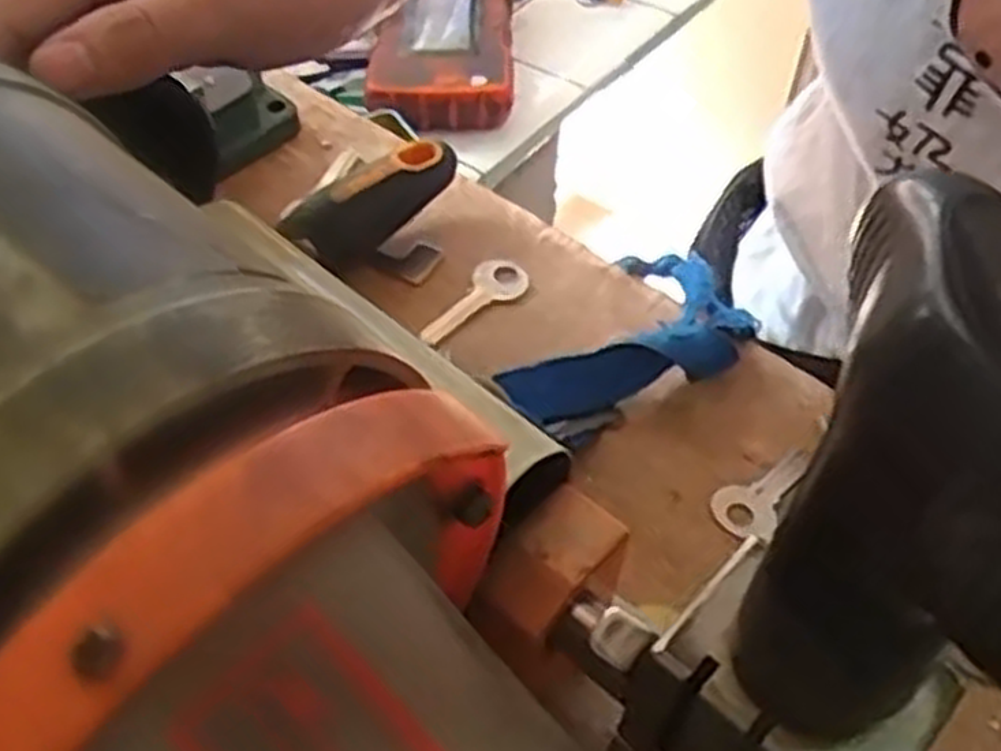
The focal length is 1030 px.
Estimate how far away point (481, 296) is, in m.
0.36
